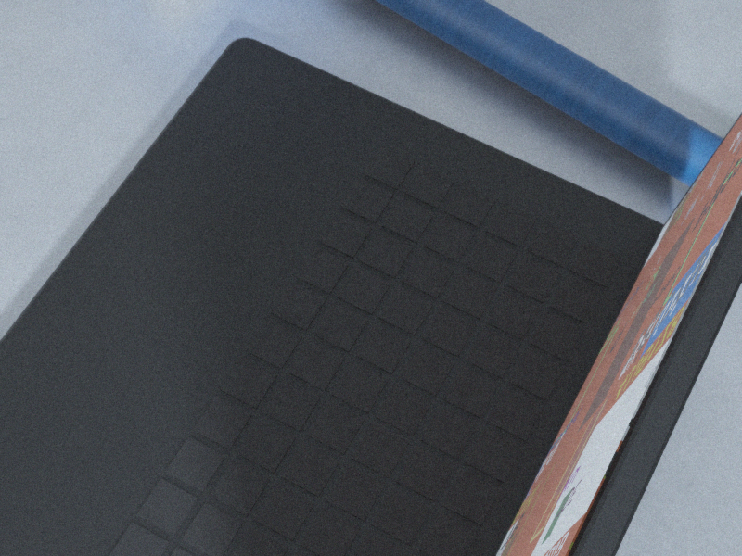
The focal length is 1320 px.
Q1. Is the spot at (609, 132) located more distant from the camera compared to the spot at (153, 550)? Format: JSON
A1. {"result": true}

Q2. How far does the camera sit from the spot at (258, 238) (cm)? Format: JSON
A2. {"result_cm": 53.8}

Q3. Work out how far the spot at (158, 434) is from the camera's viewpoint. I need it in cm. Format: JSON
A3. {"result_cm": 49.4}

